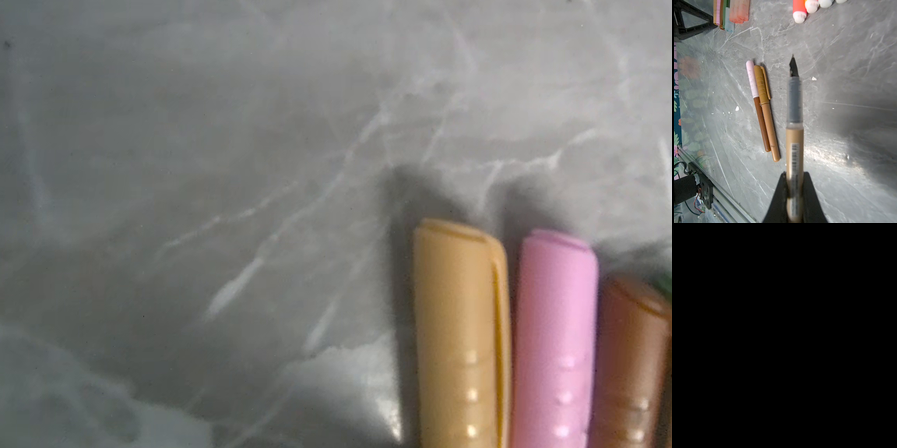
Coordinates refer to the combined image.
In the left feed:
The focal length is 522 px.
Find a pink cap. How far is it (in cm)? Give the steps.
Location: (550, 398)
Edge pixels: (514, 396), (592, 402)
Size in the image = sqrt((592 - 514)^2 + (402 - 396)^2) = 78 px
Real size: about 1.4 cm
Depth = focal length * real size / size in the image = 522 * 1.4 / 78 = 9.4 cm
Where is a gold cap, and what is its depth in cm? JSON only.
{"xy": [459, 390], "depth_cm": 8.5}
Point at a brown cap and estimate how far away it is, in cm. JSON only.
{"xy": [624, 414], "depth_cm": 9.3}
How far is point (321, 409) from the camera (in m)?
0.090
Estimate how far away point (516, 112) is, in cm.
9.1
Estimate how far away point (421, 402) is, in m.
0.090
